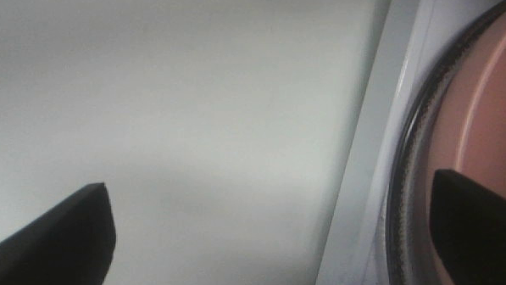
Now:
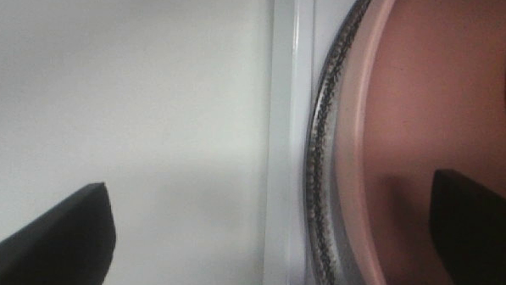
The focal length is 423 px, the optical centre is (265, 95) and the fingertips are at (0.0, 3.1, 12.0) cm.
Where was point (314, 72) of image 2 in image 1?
[417, 79]
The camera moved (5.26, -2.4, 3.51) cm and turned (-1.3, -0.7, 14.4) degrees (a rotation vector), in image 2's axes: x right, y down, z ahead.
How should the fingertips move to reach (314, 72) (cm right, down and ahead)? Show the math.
In image 1: (417, 79)
Lens distortion: small
Without the rotation = (417, 79) rotated by (1.3, 0.7, -14.4) degrees = (413, 31)
Parallax in x = 413 - 314 = 99 px
Pixels from centre = 413 - 265 = 148 px
Depth = (focal length * move right - pixels from centre * move ahead) / parallax = (423 * 5.26 - 148 * 3.51) / 99 = (2224.98 - 519.48) / 99 = 1705.5 / 99 = 17.2 cm
Right of the camera = (x - centre x) * depth / focal length = (314 - 265) * 17.2 / 423 = 2.0 cm
Down from the camera = (y - centre y) * depth / focal length = (72 - 95) * 17.2 / 423 = -0.9 cm
Offset = (right, down, depth) - fingertips = (2.0, -0.9, 17.2) - (0.0, 3.1, 12.0) = (2.0, -4.0, 5.2) cm
Between the fingers? no
